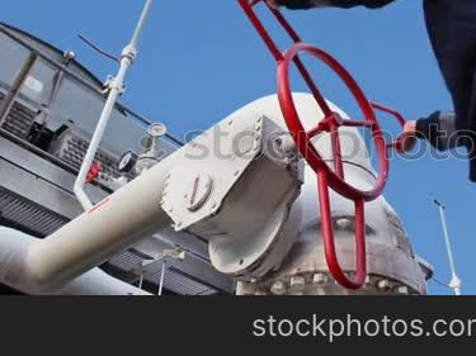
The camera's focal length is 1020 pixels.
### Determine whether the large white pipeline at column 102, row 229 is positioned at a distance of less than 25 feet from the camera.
yep

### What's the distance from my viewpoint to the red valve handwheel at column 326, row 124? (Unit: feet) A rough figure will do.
12

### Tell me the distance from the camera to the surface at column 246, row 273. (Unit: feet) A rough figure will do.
12

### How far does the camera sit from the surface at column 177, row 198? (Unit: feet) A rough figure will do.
12

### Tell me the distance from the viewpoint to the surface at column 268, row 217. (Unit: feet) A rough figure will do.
12

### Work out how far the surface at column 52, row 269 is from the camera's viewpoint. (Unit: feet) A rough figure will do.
14

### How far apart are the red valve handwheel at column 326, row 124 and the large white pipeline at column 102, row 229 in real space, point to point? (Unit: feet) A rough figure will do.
4

